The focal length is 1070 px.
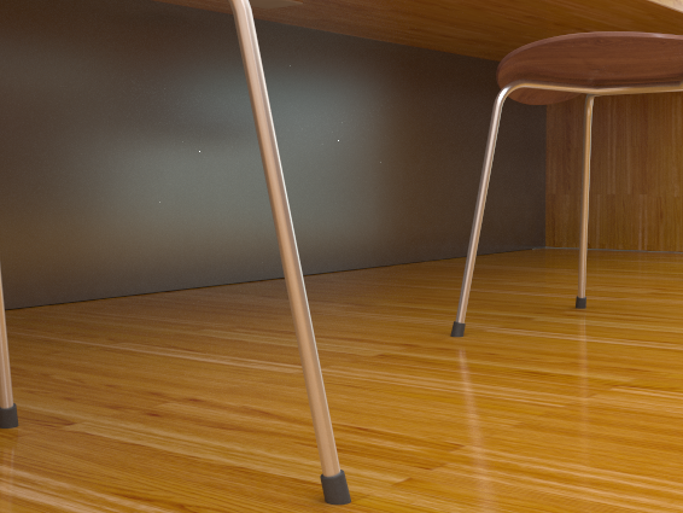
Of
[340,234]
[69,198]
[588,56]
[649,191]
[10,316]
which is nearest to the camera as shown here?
[588,56]

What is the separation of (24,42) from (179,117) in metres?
0.38

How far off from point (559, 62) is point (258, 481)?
85cm

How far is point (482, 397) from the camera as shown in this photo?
3.51ft

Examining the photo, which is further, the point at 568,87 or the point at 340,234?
the point at 340,234

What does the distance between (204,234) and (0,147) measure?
20.2 inches

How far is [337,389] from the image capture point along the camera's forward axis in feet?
3.64

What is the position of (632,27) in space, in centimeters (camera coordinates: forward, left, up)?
(243, -66, 52)

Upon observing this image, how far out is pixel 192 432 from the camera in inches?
36.1

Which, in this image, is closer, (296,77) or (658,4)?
(658,4)

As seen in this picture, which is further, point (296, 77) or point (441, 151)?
point (441, 151)

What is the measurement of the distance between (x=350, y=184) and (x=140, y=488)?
1.83 metres

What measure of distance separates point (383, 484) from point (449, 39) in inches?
78.2

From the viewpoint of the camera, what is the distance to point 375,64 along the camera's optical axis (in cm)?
261

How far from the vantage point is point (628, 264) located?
2721mm

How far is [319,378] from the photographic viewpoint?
0.71m

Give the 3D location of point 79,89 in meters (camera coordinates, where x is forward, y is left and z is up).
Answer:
(1.88, 0.47, 0.30)

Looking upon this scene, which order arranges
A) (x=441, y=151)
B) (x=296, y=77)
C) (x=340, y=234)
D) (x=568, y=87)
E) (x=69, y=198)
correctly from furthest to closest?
(x=441, y=151), (x=340, y=234), (x=296, y=77), (x=69, y=198), (x=568, y=87)

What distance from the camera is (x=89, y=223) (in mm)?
1909

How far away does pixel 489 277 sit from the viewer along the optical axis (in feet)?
7.84

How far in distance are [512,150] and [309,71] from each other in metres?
0.99

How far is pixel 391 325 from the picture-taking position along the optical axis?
1.60 meters

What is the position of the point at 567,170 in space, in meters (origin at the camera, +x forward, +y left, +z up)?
(3.34, -0.70, 0.27)
